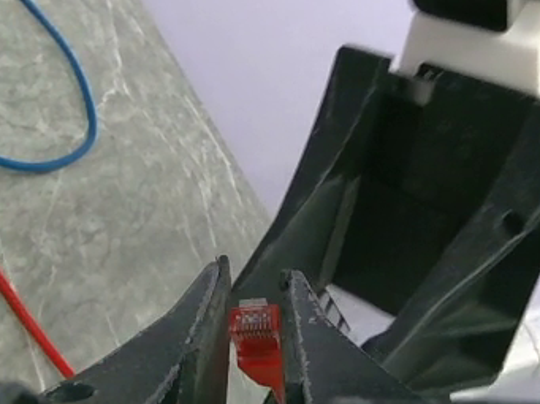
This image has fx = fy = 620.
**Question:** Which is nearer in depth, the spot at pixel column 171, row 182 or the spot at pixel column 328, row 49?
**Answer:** spot at pixel column 171, row 182

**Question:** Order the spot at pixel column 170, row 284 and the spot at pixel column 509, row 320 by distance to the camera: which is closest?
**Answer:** spot at pixel column 509, row 320

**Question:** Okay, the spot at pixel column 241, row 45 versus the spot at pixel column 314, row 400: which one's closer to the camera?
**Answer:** spot at pixel column 314, row 400

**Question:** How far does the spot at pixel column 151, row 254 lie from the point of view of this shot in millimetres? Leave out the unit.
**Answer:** 520

